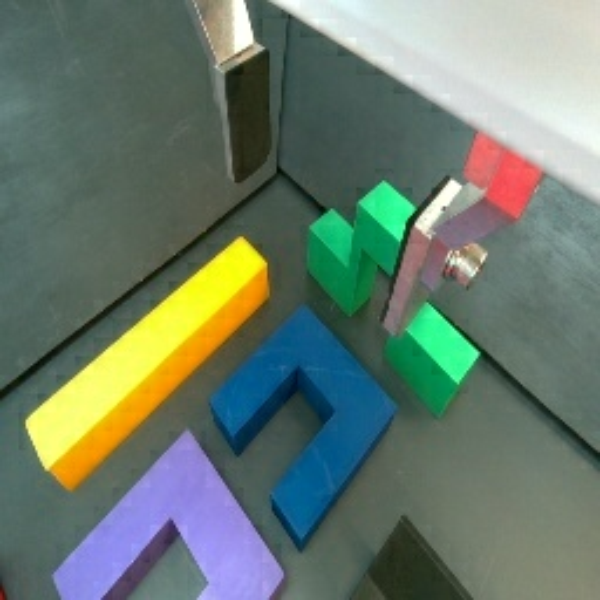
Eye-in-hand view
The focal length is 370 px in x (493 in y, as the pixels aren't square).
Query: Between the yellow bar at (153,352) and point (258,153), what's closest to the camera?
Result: Point (258,153).
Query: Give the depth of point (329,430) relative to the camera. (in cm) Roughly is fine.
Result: Approximately 26 cm.
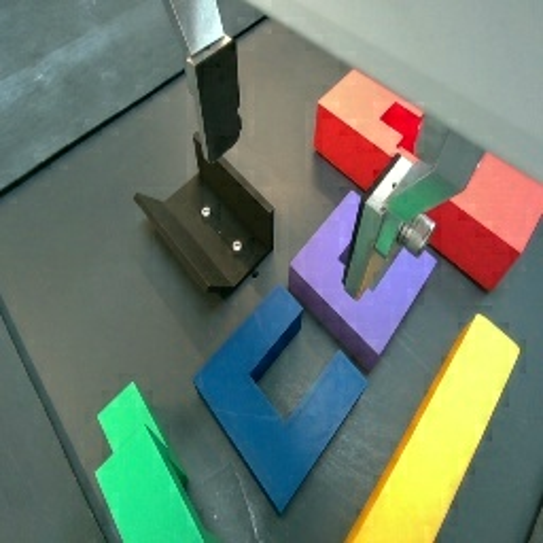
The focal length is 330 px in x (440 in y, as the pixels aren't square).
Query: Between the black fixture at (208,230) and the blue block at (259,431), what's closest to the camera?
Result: The blue block.
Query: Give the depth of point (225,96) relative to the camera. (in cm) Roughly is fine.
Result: Approximately 17 cm.
